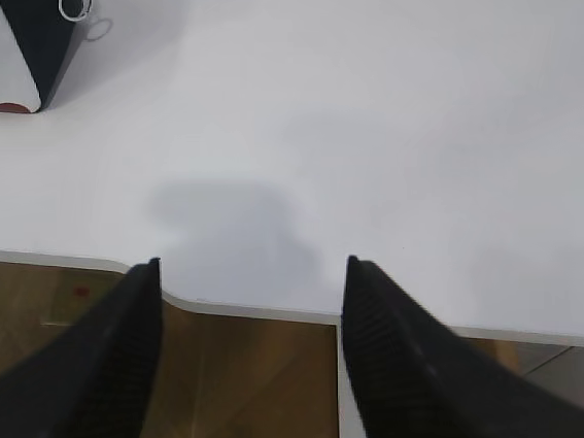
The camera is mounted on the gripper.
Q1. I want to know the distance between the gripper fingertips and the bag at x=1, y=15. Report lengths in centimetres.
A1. 30.8 cm

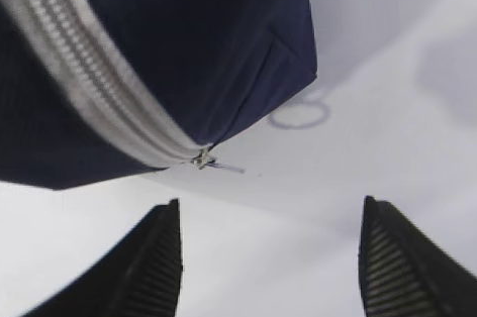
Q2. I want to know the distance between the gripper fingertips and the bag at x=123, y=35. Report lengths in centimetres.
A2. 5.6 cm

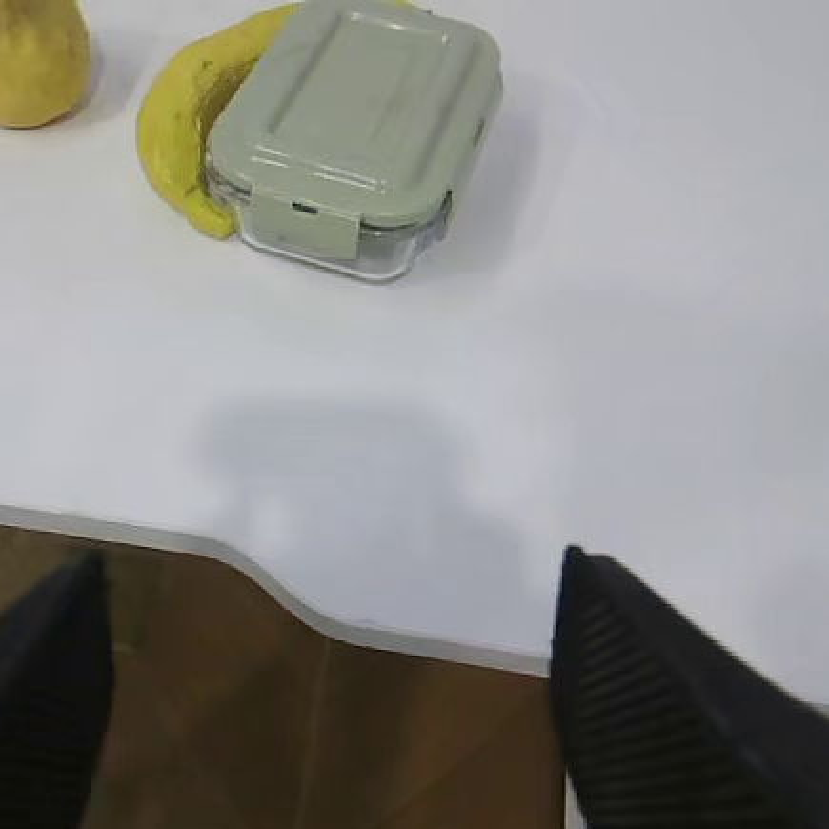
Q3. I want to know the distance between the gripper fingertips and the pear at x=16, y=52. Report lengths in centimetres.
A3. 38.5 cm

